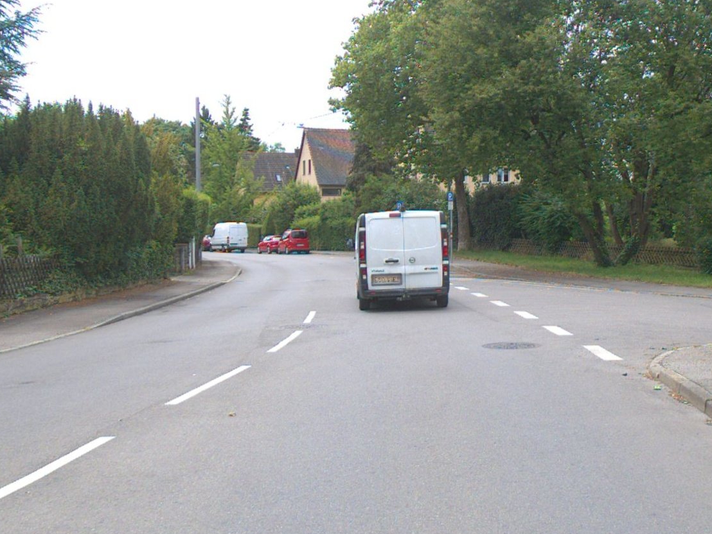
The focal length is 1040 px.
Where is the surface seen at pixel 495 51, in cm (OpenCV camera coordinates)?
(471, -695, 3461)

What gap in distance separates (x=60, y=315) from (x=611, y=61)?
21054mm

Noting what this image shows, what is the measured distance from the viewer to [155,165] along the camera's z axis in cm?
3297

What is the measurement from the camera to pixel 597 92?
33873 mm

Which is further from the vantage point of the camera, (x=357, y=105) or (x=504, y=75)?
(x=357, y=105)

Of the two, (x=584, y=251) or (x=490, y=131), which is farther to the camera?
(x=584, y=251)

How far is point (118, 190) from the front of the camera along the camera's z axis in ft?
84.5

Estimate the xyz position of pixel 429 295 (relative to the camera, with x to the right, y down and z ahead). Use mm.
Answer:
(1437, 518, 20128)

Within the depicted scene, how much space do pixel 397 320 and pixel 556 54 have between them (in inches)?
683

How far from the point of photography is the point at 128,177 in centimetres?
2562

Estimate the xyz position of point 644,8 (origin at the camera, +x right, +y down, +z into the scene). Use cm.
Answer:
(991, -849, 3479)

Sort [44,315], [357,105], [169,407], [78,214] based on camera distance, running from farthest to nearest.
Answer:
[357,105] > [78,214] > [44,315] > [169,407]

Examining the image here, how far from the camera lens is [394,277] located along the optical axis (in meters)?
20.1

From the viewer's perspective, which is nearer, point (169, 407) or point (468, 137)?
point (169, 407)

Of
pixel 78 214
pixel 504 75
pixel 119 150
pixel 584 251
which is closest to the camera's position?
pixel 78 214

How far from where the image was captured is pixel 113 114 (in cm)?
2737

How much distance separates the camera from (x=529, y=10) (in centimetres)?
3538

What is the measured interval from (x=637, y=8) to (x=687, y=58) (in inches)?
101

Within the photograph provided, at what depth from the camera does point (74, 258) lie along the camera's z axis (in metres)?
24.7

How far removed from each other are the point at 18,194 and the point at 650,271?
851 inches

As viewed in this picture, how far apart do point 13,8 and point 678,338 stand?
1989 centimetres

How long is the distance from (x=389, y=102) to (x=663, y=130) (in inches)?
722

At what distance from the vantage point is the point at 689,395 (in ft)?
32.0
